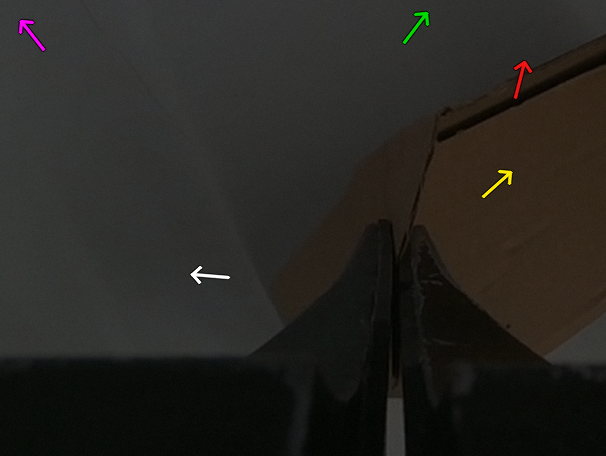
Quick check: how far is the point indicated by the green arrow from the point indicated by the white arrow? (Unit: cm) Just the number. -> 20.3
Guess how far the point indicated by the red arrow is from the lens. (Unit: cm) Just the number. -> 40.1
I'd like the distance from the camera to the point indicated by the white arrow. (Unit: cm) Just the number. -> 36.2
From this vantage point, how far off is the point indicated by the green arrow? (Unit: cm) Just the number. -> 39.8
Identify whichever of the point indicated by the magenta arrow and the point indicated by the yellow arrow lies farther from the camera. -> point indicated by the magenta arrow
